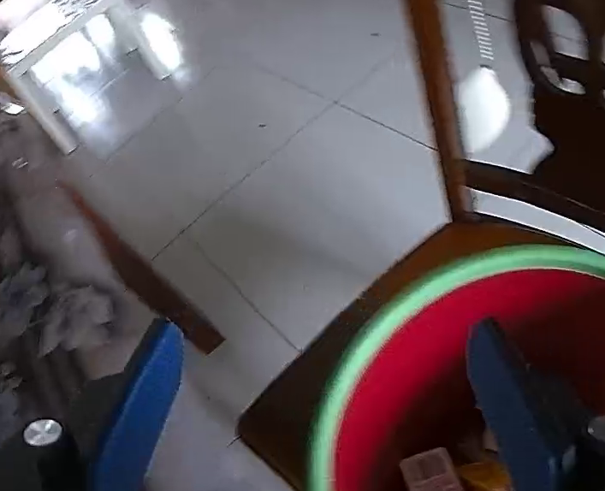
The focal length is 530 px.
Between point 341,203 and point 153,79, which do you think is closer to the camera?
point 341,203

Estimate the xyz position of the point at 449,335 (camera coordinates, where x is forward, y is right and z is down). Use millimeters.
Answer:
(342, 98, 62)

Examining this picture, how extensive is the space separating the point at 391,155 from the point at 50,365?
1158 mm

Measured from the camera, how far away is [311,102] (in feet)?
5.22

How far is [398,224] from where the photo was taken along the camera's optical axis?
1208mm

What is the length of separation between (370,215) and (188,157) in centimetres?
69.3

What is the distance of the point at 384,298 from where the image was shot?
2.062 feet

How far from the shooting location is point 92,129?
2015mm

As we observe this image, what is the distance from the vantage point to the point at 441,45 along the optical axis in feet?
1.64

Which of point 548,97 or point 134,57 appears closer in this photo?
point 548,97

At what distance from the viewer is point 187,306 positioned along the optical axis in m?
1.11

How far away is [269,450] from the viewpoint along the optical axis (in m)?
0.56

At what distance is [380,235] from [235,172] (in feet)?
1.72

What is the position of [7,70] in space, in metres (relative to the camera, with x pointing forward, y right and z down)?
(1.746, -1.165, -0.650)

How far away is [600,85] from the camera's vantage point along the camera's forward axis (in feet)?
1.29

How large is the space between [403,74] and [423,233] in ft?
1.95

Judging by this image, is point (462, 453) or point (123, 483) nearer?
point (123, 483)

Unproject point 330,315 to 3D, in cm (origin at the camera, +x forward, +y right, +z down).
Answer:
(113.2, 6.0, 15.1)

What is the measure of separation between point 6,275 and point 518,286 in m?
0.37

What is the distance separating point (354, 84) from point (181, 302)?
0.88 metres

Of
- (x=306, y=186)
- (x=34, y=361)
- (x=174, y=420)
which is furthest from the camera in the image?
(x=306, y=186)

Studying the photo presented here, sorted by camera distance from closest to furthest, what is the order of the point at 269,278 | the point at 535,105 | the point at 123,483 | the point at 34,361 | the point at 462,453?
the point at 123,483 < the point at 34,361 < the point at 462,453 < the point at 535,105 < the point at 269,278

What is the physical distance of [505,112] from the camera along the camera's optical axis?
0.62 metres
